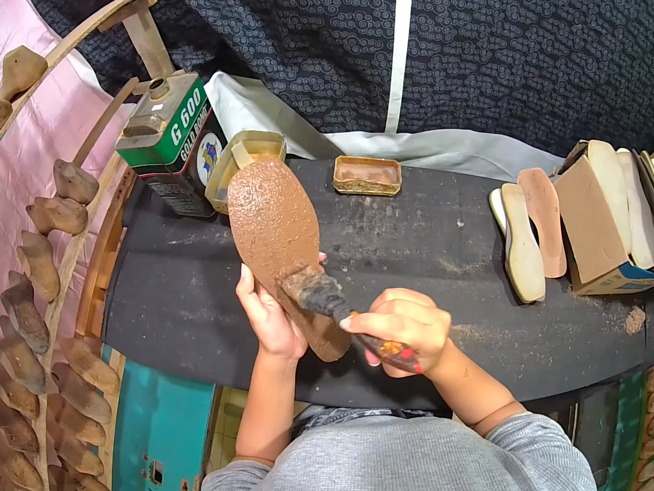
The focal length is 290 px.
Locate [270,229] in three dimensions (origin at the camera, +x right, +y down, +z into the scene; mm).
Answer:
(-55, -16, 281)

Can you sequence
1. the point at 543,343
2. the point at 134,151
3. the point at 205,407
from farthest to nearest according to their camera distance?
the point at 205,407 → the point at 543,343 → the point at 134,151

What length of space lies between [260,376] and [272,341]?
6.0 centimetres

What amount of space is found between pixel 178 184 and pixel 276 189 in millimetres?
275

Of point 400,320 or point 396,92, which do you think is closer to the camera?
point 400,320

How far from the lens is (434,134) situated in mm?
704

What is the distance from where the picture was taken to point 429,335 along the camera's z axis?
0.202 metres

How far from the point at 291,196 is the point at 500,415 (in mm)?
374

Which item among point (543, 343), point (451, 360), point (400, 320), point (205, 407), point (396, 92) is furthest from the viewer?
point (205, 407)

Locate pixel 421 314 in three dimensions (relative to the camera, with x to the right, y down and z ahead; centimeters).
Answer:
(7.2, 5.2, 20.9)

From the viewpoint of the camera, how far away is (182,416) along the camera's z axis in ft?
2.044

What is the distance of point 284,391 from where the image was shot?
309mm

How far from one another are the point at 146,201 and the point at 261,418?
54.4 centimetres

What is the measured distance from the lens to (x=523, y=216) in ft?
1.621

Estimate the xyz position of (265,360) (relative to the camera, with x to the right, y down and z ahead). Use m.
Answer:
(-0.066, 0.122, 0.290)

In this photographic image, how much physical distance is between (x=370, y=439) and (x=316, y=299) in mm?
154

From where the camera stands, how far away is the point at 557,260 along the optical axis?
47.0 centimetres

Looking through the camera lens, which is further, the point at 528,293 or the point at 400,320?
the point at 528,293

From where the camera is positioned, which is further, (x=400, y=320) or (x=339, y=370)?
(x=339, y=370)

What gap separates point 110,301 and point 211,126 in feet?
1.383

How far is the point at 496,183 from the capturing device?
569 mm

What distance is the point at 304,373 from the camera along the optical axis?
17.19 inches

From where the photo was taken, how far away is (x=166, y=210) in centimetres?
59.2
